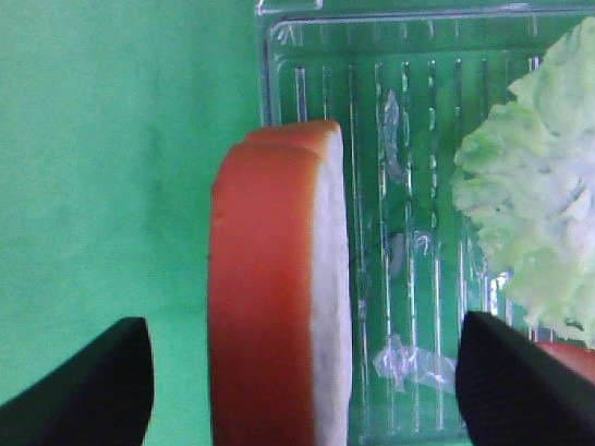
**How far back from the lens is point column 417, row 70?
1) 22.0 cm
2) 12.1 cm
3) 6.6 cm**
1

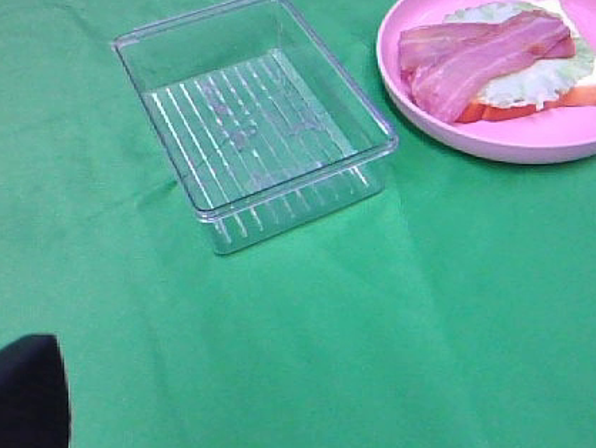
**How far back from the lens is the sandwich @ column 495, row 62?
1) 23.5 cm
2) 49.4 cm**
2

